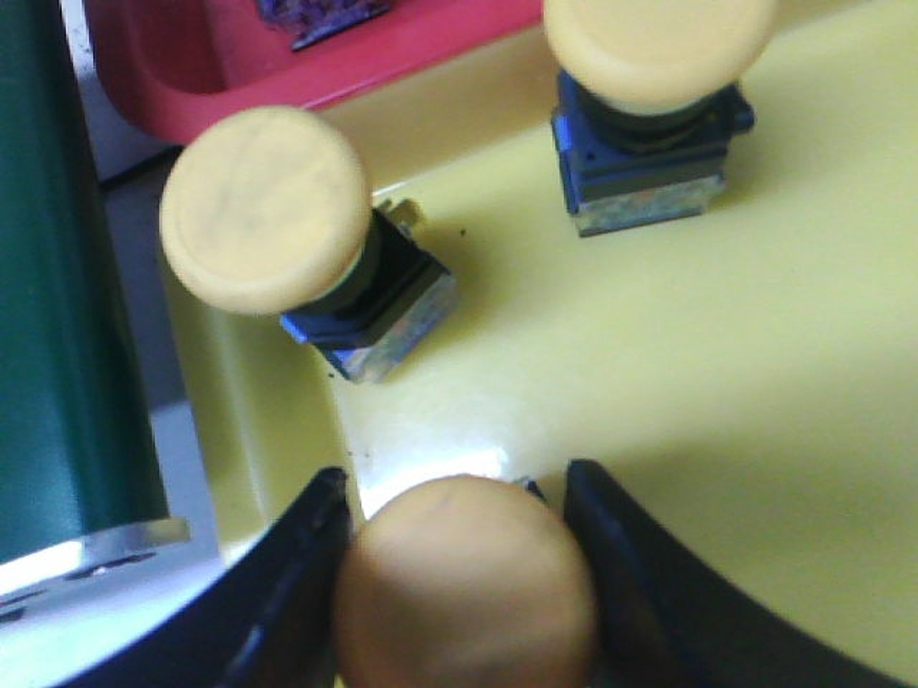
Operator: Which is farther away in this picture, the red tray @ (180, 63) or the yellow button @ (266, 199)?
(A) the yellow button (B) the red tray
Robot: B
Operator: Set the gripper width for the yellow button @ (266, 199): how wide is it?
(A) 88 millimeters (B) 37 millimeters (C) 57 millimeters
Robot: B
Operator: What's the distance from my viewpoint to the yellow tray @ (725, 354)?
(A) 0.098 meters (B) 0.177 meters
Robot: B
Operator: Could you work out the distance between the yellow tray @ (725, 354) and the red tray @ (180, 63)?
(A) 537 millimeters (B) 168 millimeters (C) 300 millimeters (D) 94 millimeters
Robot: B
